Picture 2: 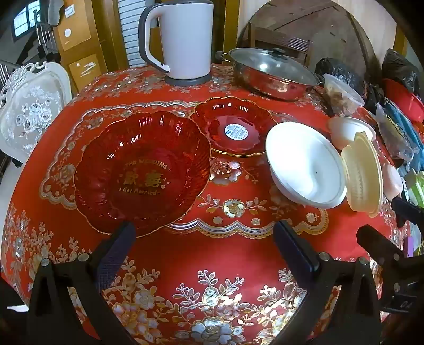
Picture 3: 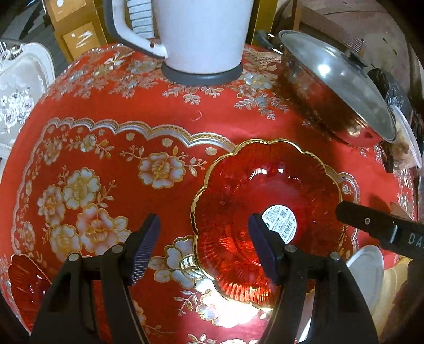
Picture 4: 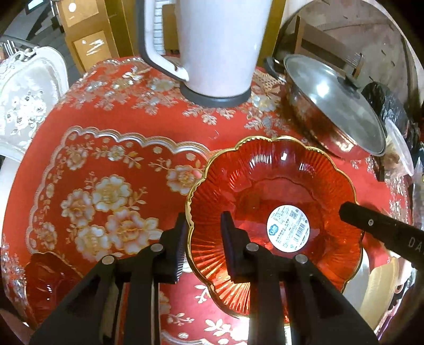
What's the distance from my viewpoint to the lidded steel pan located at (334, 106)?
10.2 in.
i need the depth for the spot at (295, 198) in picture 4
5.3 in.
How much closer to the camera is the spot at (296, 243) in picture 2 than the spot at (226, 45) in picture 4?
3.6 in.
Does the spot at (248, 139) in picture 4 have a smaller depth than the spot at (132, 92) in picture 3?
Yes.
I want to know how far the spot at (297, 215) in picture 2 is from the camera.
8.2 in.
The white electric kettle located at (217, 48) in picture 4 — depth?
6.8 in.
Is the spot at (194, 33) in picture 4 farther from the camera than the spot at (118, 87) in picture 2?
No.
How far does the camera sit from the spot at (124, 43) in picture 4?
23.6 in.
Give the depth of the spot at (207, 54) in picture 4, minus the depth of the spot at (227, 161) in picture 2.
-2.9 in.
